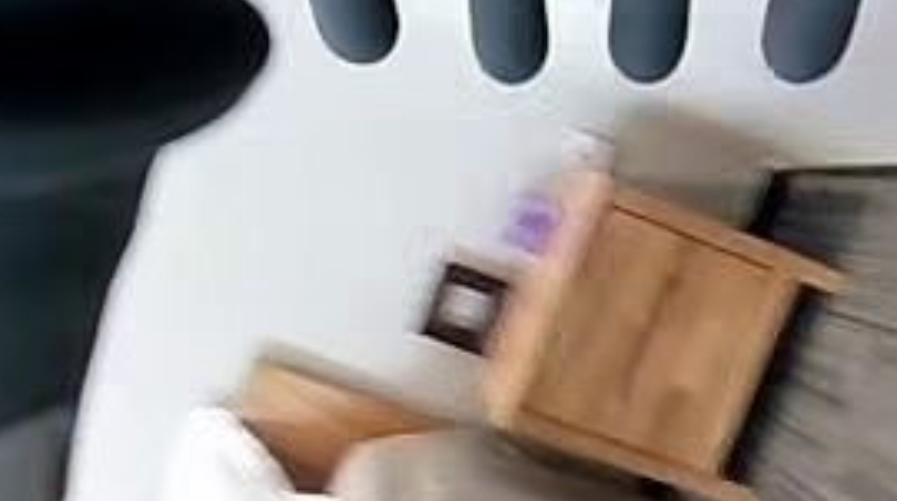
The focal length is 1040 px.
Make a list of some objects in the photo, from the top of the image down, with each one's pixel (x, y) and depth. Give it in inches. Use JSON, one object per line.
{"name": "purple object", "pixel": [536, 217], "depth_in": 68.7}
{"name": "wooden nightstand", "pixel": [642, 336], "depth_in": 60.7}

